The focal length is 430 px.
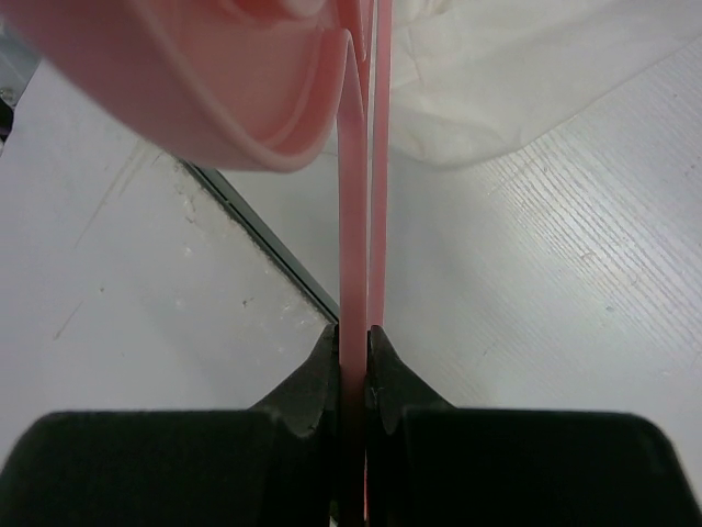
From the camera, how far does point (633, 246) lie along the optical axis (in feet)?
0.90

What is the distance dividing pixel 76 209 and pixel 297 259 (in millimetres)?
225

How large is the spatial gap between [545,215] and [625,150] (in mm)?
60

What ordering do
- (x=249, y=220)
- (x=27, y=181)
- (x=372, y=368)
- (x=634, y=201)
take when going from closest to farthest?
(x=372, y=368), (x=634, y=201), (x=249, y=220), (x=27, y=181)

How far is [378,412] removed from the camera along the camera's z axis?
77 millimetres

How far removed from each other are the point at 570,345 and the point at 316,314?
7.37 inches

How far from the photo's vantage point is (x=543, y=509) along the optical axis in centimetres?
2.9

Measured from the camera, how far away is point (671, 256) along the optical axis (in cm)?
26.9

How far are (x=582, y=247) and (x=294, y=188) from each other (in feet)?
0.69

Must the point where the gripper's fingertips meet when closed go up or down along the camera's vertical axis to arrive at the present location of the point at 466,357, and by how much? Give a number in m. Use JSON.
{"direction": "down", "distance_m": 0.044}

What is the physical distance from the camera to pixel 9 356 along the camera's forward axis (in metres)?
0.46

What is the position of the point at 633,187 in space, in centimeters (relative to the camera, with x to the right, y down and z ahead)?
(17.5, -5.0, 26.9)

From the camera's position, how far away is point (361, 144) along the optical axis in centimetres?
10.0

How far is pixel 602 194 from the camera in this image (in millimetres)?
275

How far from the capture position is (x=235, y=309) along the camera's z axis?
0.36 m

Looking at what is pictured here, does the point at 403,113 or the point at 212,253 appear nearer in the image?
the point at 403,113

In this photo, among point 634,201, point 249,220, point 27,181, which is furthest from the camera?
point 27,181

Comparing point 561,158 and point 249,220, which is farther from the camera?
point 249,220

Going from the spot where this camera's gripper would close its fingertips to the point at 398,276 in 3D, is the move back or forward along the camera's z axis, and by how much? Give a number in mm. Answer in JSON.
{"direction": "forward", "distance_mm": 174}

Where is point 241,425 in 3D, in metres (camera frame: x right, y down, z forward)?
(-0.009, 0.012, 0.034)

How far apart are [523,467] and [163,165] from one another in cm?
38.7

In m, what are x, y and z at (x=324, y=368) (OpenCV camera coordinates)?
(-0.008, 0.024, 0.101)

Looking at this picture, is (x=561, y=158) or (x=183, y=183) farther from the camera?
(x=183, y=183)

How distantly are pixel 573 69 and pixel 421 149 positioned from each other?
0.10m

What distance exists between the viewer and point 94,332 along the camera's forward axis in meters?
0.42

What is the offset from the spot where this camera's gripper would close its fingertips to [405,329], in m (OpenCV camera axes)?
(0.039, 0.025, 0.180)

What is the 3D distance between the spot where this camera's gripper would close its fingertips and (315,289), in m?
0.20
